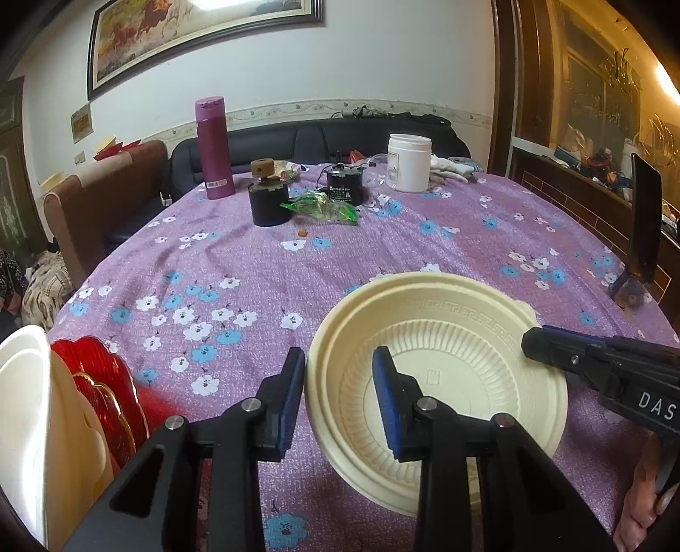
How far does the surface at column 477, row 100 lie from the point of view of this shot? Roughly is fine. Write numbers in words. One hundred twenty-nine centimetres.
How far does the white tub near column 409, row 162 lie from the point of view of this shot? Roughly is fine. Write numbers in words. Forty-three centimetres.
How far does the purple flowered tablecloth near column 255, row 272 lie from the point of view of this shot? Roughly is fine. Write numbers in words. Twenty-six centimetres.
How far does the black jar near column 269, row 204 lie from the point of view of this shot? Roughly is fine. Write numbers in words. Thirty-four centimetres.
How far does the surface at column 176, row 226 lie from the point of view of this shot? Roughly is fine. Write numbers in words. Thirty-seven centimetres.
How far does the surface at column 480, row 174 lie from the point of view of this shot? Roughly is fine. Write numbers in words. Fifty-eight centimetres.
How far from the magenta flask near column 213, row 147 is the cream bowl near column 451, row 382? Roughly is fine. Write numbers in words. Fifty-four centimetres.
Depth of the surface at column 520, row 180 from the viewer? Roughly is fine. Write numbers in words. One hundred ten centimetres.
